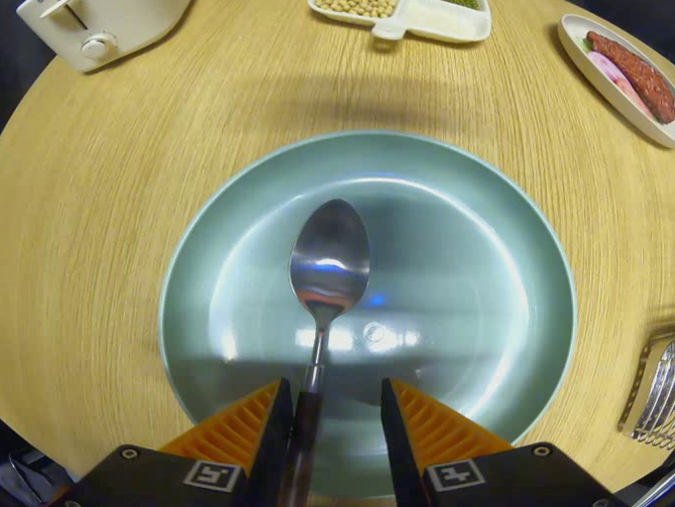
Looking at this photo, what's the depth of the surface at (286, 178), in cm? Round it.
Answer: ~16 centimetres
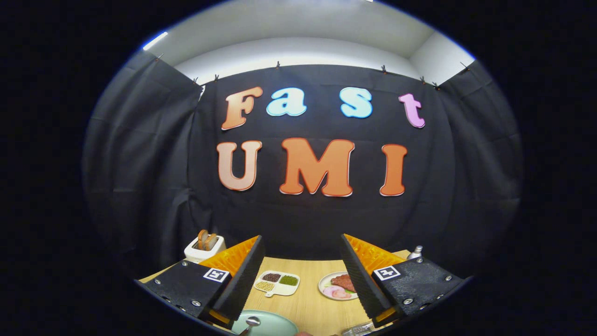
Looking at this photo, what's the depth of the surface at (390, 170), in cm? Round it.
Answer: ~70 centimetres
